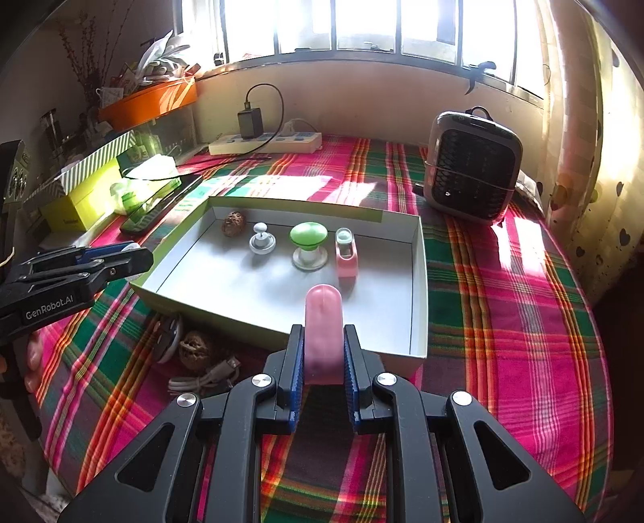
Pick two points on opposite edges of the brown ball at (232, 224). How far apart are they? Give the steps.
True size ~ 2.9 cm
Edges: (227, 236), (240, 212)
Size in the image = sqrt((240 - 227)**2 + (236 - 212)**2) = 27 px
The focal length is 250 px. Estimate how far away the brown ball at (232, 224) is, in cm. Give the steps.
Distance = focal length * true size / size in the image = 250 * 2.9 / 27 = 26.9 cm
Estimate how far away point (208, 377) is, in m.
0.147
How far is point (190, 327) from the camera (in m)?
0.176
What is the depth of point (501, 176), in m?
0.211
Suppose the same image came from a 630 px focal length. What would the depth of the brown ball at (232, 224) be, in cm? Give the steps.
Distance = focal length * true size / size in the image = 630 * 2.9 / 27 = 67.7 cm
